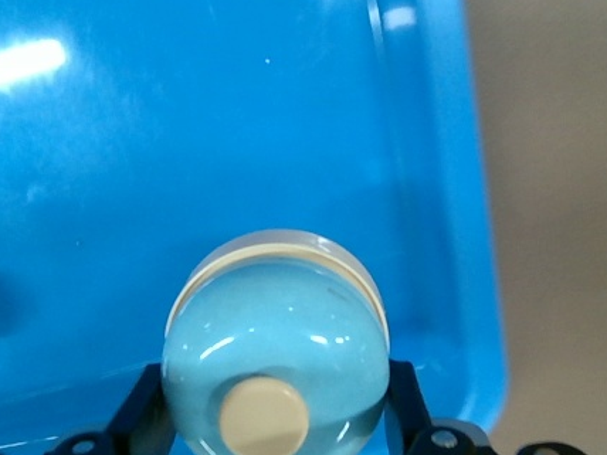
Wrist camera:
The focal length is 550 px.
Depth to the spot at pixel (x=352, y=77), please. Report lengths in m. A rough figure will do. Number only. 0.20
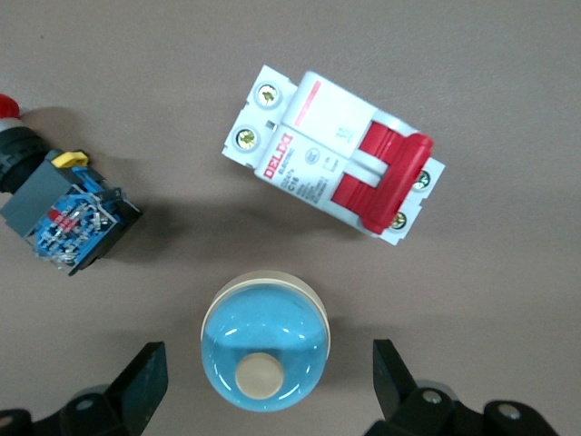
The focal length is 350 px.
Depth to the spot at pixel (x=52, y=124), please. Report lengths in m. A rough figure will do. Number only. 0.17
